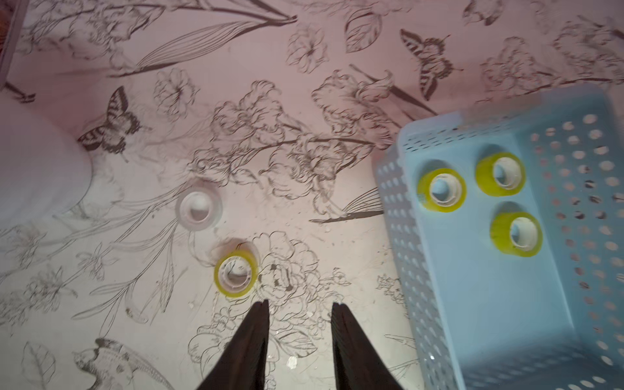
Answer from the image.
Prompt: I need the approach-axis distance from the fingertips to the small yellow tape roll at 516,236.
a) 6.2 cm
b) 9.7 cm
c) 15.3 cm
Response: c)

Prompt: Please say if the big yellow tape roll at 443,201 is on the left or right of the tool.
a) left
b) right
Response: b)

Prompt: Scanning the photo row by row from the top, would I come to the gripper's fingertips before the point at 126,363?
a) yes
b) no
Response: a)

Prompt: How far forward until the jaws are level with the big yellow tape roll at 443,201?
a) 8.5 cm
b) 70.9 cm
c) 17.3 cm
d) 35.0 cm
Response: c)

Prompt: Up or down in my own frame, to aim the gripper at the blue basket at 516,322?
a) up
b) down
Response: b)

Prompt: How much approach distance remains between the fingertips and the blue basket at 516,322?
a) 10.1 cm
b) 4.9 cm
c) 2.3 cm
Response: a)

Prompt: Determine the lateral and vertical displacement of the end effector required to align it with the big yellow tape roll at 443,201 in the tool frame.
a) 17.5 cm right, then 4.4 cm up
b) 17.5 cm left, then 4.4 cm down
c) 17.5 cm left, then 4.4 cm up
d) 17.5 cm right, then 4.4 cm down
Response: d)

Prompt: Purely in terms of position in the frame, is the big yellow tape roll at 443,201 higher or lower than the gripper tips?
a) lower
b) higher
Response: b)

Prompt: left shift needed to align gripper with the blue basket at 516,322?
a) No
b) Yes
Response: a)

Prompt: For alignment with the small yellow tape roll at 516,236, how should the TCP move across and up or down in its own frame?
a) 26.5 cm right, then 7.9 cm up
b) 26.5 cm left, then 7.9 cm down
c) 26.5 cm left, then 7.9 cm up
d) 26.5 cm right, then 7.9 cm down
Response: d)

